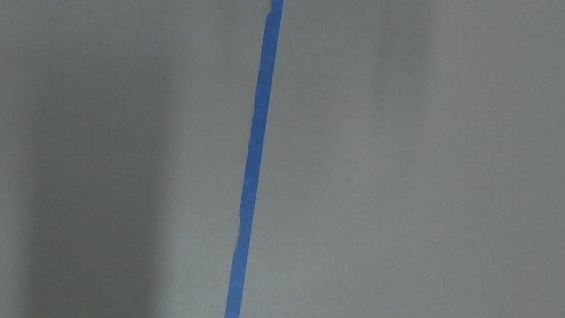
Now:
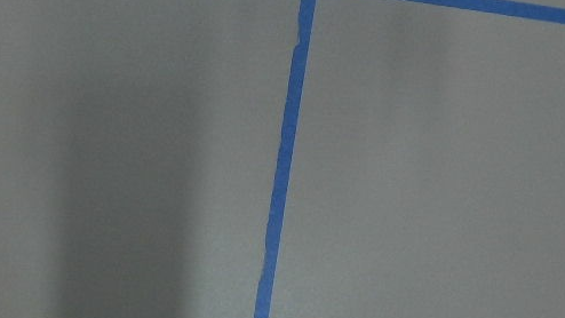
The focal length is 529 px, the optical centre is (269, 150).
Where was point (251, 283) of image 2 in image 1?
[224, 255]
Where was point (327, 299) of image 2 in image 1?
[301, 271]
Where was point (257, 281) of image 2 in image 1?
[231, 254]
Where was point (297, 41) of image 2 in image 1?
[270, 10]
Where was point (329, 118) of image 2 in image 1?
[303, 88]
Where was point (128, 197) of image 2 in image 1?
[98, 169]
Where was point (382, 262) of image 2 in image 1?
[356, 233]
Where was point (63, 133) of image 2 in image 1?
[30, 103]
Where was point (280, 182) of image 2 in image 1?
[253, 153]
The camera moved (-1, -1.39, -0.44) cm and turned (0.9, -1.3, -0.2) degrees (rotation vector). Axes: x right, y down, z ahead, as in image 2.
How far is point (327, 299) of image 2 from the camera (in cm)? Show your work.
Same point in image 1: (301, 271)
Lens distortion: small
Corrected for the turn = (301, 271) rotated by (-0.9, 1.3, 0.2) degrees = (313, 280)
Shift in y = 280 - 299 = -19 px
Pixels from centre = 280 - 150 = 130 px
Depth = (focal length * move down - pixels from centre * move ahead) / shift = (529 * (-1.39) - 130 * (-0.44)) / (-19) = (-735.31 - (-57.2)) / (-19) = -678.11 / (-19) = 35.7 cm
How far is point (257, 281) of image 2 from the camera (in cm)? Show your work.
Same point in image 1: (231, 254)
Lens distortion: small
Corrected for the turn = (231, 254) rotated by (-0.9, 1.3, 0.2) degrees = (243, 262)
Shift in y = 262 - 281 = -19 px
Pixels from centre = 262 - 150 = 112 px
Depth = (focal length * move down - pixels from centre * move ahead) / shift = (529 * (-1.39) - 112 * (-0.44)) / (-19) = (-735.31 - (-49.28)) / (-19) = -686.03 / (-19) = 36.1 cm
